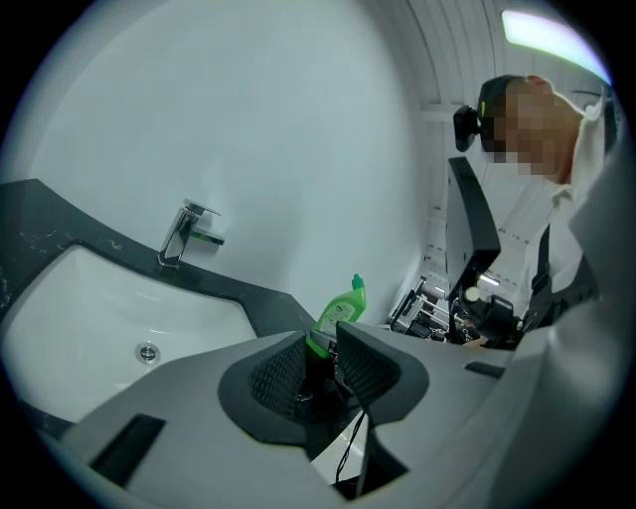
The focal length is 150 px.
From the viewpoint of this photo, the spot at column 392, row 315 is 123.6 inches away.
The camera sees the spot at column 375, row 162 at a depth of 29.4 inches.
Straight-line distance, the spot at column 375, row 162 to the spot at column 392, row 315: 133.4 inches.
